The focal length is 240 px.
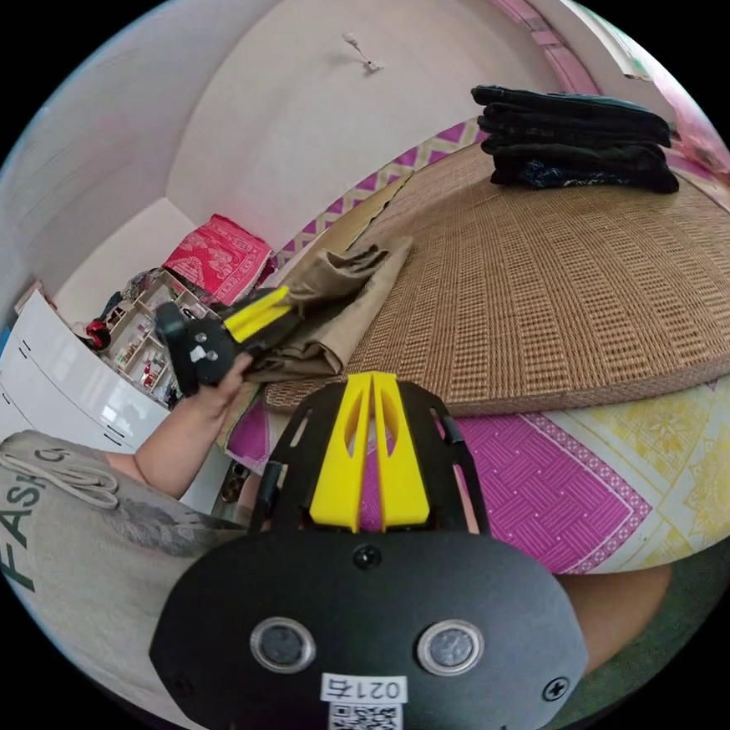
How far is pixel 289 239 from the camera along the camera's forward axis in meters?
2.41

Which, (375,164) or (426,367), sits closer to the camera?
(426,367)

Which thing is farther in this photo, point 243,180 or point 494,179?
point 243,180

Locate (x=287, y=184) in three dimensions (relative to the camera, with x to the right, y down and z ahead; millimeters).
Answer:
(-771, -1771, 1892)

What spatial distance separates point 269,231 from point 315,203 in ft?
2.41

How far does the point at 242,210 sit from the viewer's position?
2246mm

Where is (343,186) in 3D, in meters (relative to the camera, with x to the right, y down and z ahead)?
(-0.205, -1.585, 1.787)

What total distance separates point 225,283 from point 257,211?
0.88 metres

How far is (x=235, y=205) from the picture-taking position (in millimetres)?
2197

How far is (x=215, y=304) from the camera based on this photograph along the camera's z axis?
233.9 cm

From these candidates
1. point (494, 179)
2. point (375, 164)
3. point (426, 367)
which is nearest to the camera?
point (426, 367)

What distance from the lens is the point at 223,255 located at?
2302 millimetres

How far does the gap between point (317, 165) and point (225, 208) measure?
139.5cm

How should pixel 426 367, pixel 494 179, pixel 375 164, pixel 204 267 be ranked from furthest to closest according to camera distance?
pixel 204 267 > pixel 375 164 > pixel 494 179 > pixel 426 367

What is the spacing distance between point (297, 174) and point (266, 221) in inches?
27.96

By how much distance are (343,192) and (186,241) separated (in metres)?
1.88

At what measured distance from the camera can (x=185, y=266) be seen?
209.3 cm

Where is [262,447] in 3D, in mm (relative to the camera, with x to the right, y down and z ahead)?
(-176, 138, 372)

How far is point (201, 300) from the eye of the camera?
7.687 ft

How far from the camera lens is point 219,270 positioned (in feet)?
7.45

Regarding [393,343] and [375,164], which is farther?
[375,164]

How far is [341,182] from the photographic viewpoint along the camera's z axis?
69.37 inches

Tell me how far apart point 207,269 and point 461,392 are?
2.93 metres
